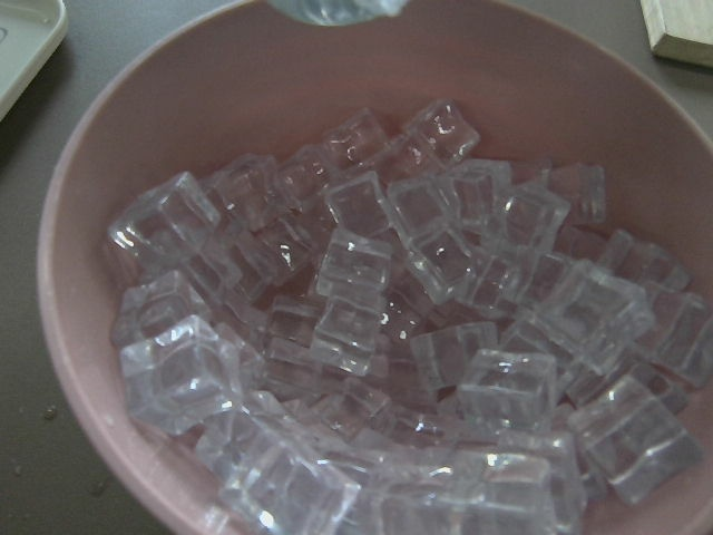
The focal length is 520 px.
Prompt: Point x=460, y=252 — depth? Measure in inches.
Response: 8.0 in.

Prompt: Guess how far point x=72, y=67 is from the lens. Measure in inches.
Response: Its depth is about 11.4 in.

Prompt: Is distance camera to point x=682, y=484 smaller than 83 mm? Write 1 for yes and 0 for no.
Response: 0

